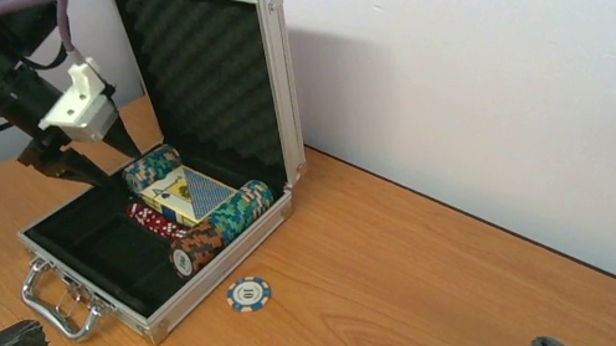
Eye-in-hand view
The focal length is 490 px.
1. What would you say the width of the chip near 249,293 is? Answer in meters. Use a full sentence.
The width of the chip near 249,293 is 0.04 meters.
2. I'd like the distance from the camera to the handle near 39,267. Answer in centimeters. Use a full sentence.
In camera coordinates, the handle near 39,267 has a depth of 47 centimeters.
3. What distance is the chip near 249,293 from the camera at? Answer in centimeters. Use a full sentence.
The chip near 249,293 lies at roughly 45 centimeters from the camera.
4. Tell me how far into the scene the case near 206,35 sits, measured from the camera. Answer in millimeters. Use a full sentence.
Relative to the camera, the case near 206,35 sits at a depth of 466 millimeters.
